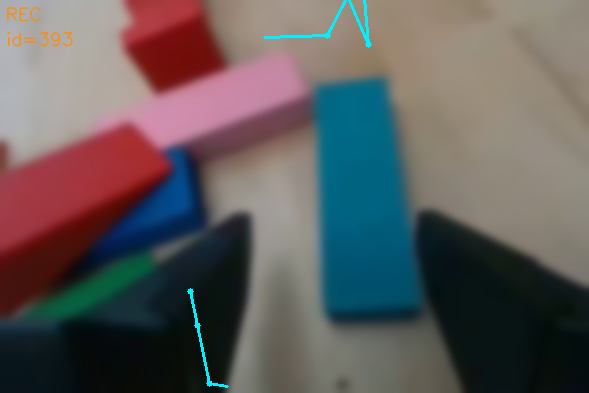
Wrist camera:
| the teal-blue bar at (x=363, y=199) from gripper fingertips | 14 mm |
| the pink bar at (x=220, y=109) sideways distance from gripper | left 36 mm |
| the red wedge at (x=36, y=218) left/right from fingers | left 79 mm |
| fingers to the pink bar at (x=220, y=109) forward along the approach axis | 42 mm |
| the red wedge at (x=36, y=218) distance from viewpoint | 110 mm |
